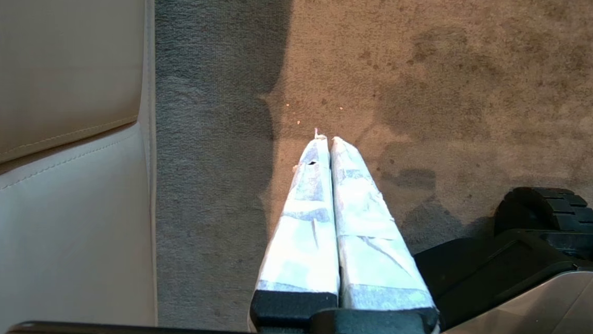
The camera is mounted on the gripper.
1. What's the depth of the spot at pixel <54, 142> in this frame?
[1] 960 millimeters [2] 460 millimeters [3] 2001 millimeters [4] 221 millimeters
[4]
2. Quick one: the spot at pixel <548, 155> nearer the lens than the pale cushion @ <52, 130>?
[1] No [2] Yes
[1]
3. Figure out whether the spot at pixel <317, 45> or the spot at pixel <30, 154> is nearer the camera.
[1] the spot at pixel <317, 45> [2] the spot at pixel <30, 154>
[2]
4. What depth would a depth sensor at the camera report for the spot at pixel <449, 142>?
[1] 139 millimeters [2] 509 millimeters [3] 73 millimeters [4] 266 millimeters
[2]
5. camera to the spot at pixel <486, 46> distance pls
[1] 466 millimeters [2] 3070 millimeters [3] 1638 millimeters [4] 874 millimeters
[1]
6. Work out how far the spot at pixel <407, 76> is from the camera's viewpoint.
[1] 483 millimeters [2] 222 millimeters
[1]
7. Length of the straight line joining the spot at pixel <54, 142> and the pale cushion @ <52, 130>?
12 millimeters
